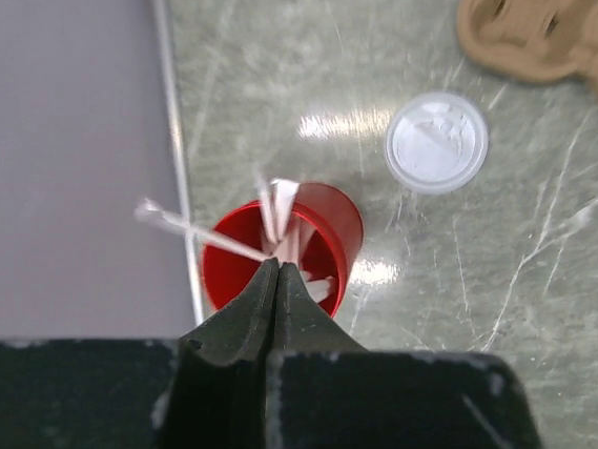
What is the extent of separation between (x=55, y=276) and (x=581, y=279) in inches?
18.29

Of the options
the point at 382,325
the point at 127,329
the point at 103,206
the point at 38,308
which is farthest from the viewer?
the point at 382,325

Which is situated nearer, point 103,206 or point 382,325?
point 103,206

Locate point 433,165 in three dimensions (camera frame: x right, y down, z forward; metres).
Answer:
(0.129, -0.057, 0.394)

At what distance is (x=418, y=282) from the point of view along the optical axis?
0.422 m

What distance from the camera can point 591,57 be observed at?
30.5 cm

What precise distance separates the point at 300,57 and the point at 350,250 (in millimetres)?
204

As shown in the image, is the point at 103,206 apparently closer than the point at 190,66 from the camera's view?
Yes

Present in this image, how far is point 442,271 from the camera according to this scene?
0.414 meters

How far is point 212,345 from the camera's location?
0.242ft

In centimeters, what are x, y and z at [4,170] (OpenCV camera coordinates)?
(-20.5, -3.7, 28.3)

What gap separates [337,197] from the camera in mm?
400

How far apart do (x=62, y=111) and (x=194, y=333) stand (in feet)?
1.066

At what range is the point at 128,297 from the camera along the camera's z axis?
41.0 cm

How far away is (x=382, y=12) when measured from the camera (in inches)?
15.02

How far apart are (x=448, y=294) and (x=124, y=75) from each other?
39.5 cm

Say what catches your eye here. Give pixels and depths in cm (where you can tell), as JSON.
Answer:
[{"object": "loose white lid", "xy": [436, 143], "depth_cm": 39.0}, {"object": "red cup", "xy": [341, 230]}]

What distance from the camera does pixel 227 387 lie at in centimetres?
4.8
